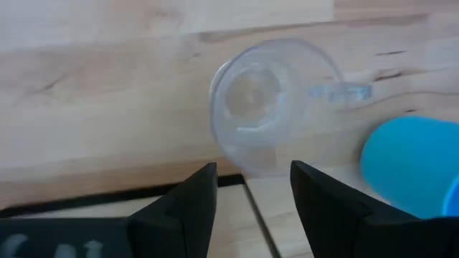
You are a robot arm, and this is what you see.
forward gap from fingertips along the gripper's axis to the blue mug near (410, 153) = 0.059 m
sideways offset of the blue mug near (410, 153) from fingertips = 0.122 m to the right
